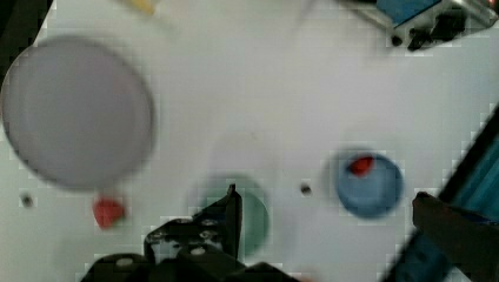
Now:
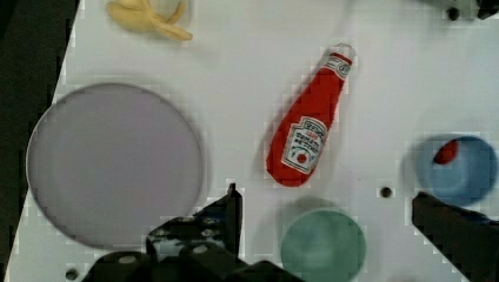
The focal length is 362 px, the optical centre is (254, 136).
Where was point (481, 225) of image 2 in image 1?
on the gripper
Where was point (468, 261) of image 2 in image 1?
on the gripper
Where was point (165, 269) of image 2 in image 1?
on the gripper
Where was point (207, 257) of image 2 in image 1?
on the gripper
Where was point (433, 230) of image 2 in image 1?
on the gripper
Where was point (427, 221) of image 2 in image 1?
on the gripper
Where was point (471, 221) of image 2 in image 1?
on the gripper
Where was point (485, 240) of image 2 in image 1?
on the gripper
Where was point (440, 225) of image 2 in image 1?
on the gripper
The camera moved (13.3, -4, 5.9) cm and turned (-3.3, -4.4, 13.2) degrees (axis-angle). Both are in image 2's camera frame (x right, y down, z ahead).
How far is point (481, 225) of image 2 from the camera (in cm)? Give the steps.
Match in image 1: it moves with the camera, so can't triangulate
Depth ≈ 12.2 cm
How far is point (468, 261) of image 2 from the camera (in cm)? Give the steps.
Match in image 1: it moves with the camera, so can't triangulate
Depth ≈ 12.5 cm
